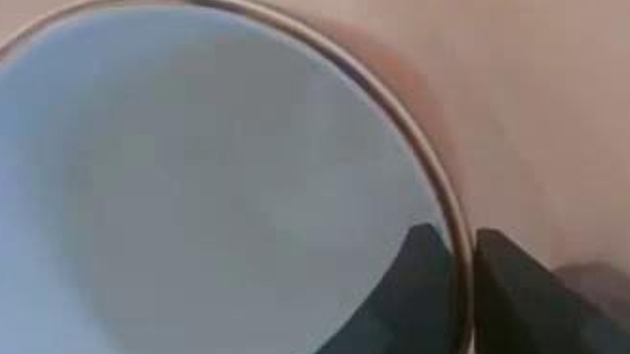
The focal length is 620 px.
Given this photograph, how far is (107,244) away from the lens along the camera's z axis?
0.14m

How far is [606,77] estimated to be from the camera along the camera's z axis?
23.3cm

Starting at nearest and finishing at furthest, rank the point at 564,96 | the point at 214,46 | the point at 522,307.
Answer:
the point at 522,307, the point at 214,46, the point at 564,96

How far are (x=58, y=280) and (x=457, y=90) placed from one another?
0.519 ft

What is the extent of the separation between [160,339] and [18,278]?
0.03m

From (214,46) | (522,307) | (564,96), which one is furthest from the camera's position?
(564,96)

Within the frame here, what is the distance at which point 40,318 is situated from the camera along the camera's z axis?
14.1 cm

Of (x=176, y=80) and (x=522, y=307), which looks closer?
(x=522, y=307)

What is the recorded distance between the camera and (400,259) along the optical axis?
92mm

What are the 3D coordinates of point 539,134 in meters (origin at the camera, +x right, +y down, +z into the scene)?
(0.089, -0.017, 0.236)

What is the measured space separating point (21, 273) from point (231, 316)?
0.148 ft

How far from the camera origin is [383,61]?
0.791 ft

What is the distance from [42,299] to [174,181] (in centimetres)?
3.7

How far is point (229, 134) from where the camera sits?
137mm

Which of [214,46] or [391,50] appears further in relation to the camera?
[391,50]

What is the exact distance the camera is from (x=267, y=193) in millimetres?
139

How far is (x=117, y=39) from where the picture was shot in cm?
12.6

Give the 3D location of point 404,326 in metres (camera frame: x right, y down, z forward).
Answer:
(0.011, 0.017, 0.071)

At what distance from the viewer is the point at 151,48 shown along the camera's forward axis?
5.05 inches

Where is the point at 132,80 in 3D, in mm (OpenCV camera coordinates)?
(-37, -20, 133)

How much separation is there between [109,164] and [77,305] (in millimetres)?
32

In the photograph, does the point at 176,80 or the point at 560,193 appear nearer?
the point at 176,80
